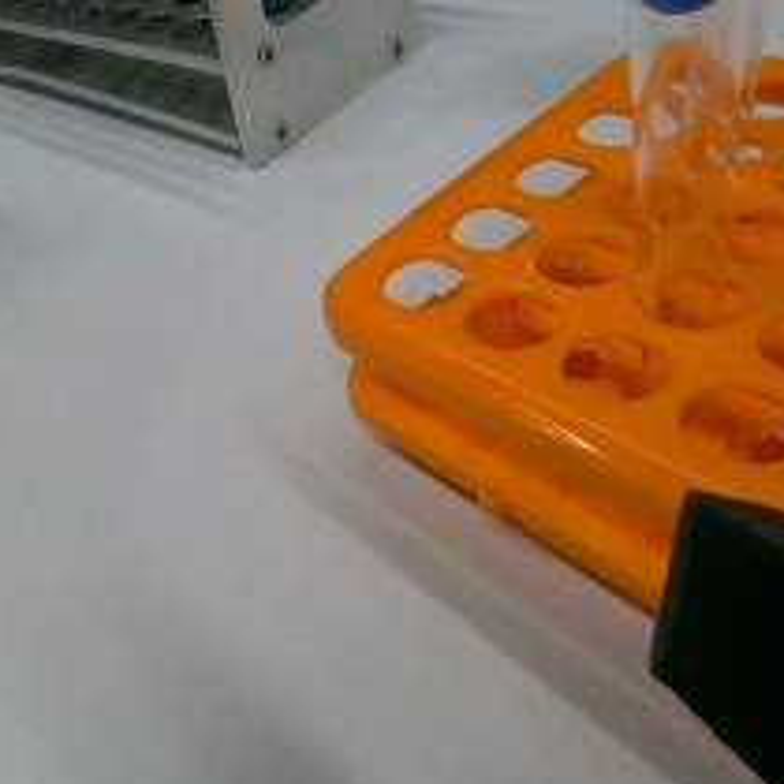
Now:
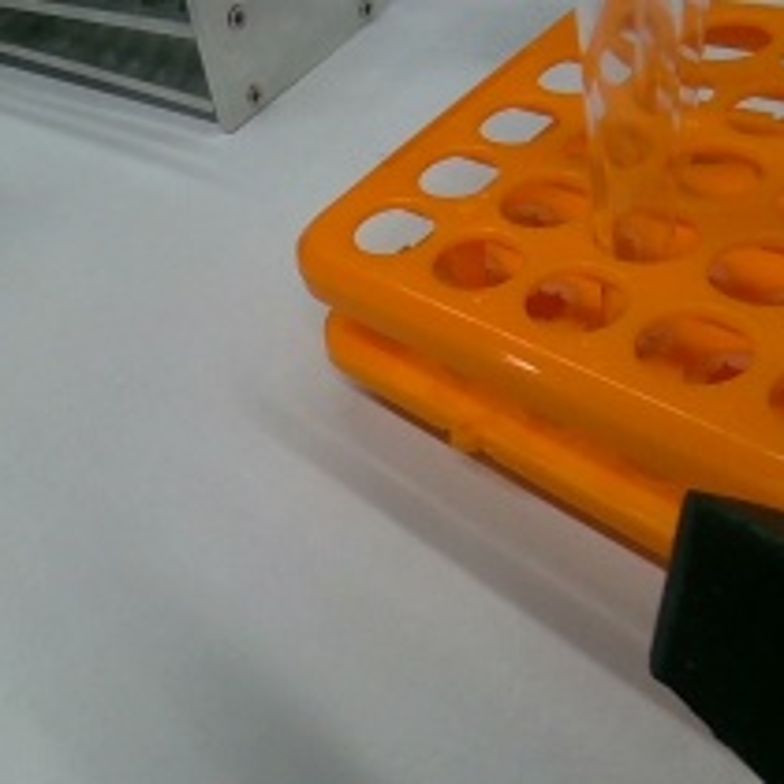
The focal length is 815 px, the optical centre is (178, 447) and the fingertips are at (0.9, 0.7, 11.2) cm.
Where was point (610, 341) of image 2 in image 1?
[653, 411]
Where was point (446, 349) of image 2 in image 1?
[473, 406]
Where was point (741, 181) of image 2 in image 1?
out of view
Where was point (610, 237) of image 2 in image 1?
[653, 299]
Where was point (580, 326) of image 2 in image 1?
[619, 393]
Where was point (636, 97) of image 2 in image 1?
[684, 152]
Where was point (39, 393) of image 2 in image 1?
[50, 430]
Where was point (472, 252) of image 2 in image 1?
[506, 308]
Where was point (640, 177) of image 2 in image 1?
[686, 237]
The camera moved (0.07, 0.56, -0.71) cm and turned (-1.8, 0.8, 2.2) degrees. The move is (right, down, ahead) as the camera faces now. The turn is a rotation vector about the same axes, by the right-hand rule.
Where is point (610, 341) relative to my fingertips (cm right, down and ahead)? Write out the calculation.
Match in image 1: (653, 411)
Lens distortion: small
With the camera's turn undone = (653, 411) rotated by (1.8, -0.8, -2.2) degrees = (637, 368)
Shift in x = 637 − 610 = 27 px
Pixels from centre = 637 − 178 = 459 px
Depth = (focal length × move right − pixels from centre × move ahead) ÷ shift = (815 × 0.07 − 459 × (-0.71)) ÷ 27 = (57.05 − (-325.89)) ÷ 27 = 382.94 ÷ 27 = 14.2 cm
Right of the camera = (x − centre x) × depth ÷ focal length = (610 − 178) × 14.2 ÷ 815 = 7.5 cm
Down from the camera = (y − centre y) × depth ÷ focal length = (341 − 447) × 14.2 ÷ 815 = -1.8 cm
From the fingertips = (right, down, depth) − fingertips = (7.5, -1.8, 14.2) − (0.9, 0.7, 11.2) = (6.6, -2.5, 3.0) cm
Would closing now pinch that exact spot? no
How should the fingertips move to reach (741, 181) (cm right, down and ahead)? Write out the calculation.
Match in image 1: out of view, so can't triangulate
Depth by eye ≈ 16.2 cm
Right of the camera ≈ 11.3 cm
Down from the camera ≈ -5.4 cm
From the fingertips = (right, down, depth) − fingertips = (11.3, -5.4, 16.2) − (0.9, 0.7, 11.2) = (10.4, -6.1, 5.0) cm
Would closing now pinch that exact spot? no
